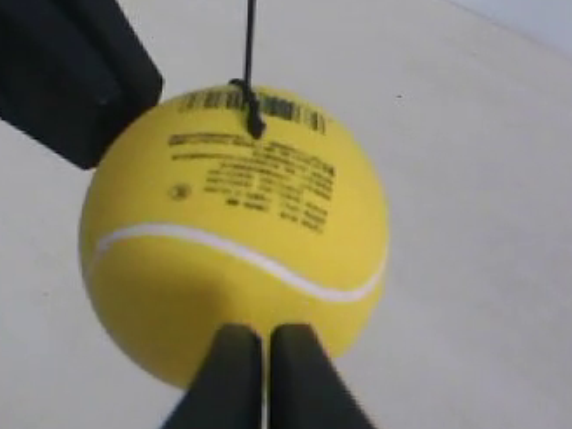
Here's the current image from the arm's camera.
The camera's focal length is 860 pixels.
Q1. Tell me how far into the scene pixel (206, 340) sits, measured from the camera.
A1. 12.2 cm.

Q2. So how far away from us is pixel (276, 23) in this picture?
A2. 59.7 cm.

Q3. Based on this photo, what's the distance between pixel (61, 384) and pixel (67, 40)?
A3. 20.4 cm.

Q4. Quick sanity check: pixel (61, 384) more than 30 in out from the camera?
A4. No.

